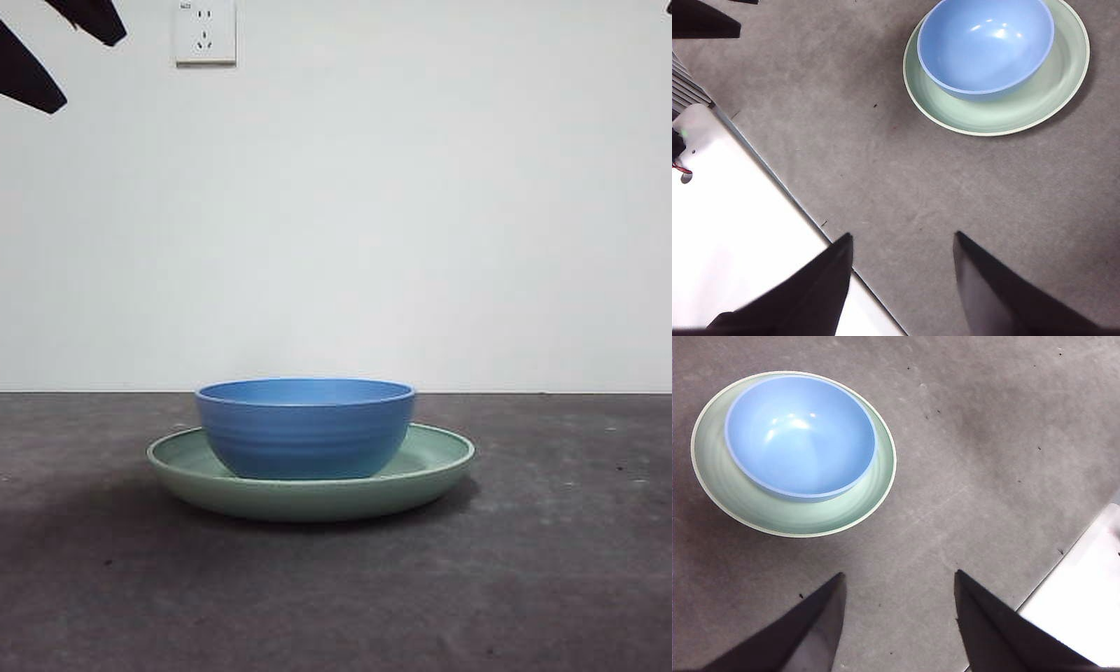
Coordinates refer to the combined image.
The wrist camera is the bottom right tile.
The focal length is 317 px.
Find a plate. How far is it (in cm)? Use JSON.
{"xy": [784, 514], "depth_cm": 30.9}
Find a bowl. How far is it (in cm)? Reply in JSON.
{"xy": [800, 434], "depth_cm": 35.4}
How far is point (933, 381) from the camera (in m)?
0.465
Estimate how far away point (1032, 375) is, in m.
0.550
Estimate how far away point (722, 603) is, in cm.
27.2
